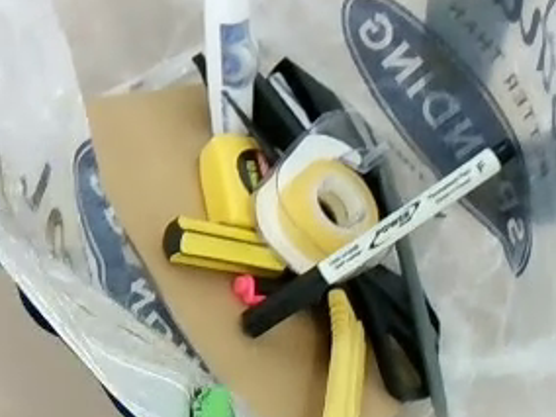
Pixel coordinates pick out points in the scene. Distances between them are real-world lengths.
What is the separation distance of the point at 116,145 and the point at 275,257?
0.284ft

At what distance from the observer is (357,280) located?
0.34 metres

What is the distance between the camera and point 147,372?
14.3 cm

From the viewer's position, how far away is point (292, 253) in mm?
309

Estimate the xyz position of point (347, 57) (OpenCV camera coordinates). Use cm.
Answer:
(3.5, -7.4, 34.3)

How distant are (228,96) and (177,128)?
0.094ft

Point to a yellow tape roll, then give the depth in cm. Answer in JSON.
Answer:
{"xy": [312, 202], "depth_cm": 31.6}

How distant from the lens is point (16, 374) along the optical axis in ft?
1.14

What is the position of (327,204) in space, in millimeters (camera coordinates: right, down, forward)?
(23, -2, 329)

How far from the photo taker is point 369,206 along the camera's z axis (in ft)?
1.09

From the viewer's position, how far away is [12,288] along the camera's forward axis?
0.36 m

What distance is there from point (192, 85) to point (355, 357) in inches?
6.40

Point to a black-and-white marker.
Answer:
(369, 241)

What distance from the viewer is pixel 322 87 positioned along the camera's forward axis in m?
0.36

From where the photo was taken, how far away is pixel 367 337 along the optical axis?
0.34m

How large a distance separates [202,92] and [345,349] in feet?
0.49
